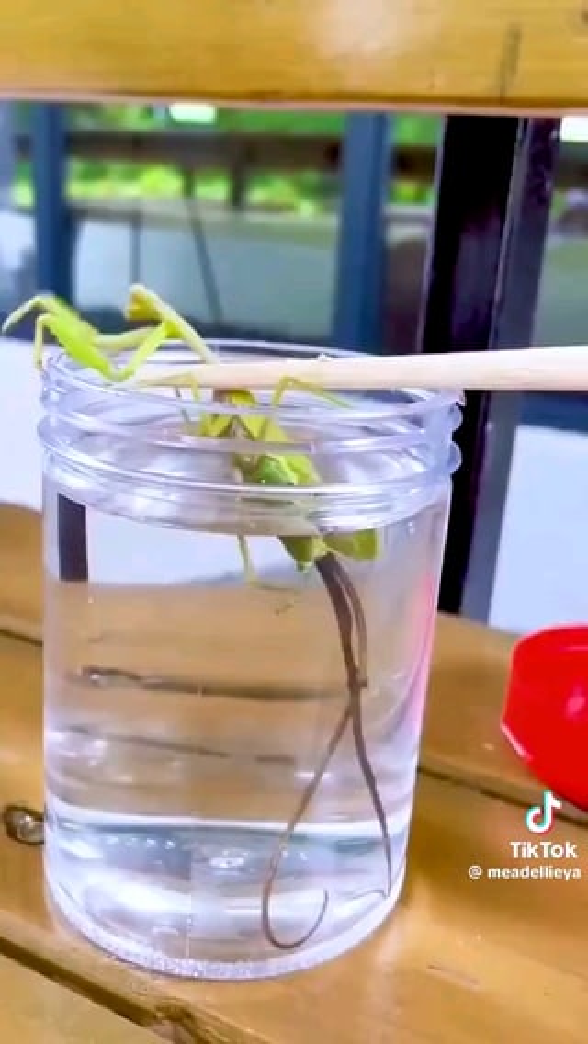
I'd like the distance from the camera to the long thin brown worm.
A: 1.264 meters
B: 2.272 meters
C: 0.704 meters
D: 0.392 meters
D: 0.392 meters
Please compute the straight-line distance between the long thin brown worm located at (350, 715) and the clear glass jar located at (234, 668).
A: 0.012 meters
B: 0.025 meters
B: 0.025 meters
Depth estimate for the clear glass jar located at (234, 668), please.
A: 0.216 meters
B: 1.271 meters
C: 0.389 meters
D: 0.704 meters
C: 0.389 meters
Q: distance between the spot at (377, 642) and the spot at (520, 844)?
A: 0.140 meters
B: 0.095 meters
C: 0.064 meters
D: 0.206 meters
C: 0.064 meters
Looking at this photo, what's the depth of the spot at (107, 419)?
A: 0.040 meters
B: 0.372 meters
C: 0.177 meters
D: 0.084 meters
B: 0.372 meters
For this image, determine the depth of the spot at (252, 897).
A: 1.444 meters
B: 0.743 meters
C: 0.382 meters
C: 0.382 meters
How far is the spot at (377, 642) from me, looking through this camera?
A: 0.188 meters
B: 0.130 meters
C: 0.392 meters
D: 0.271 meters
C: 0.392 meters
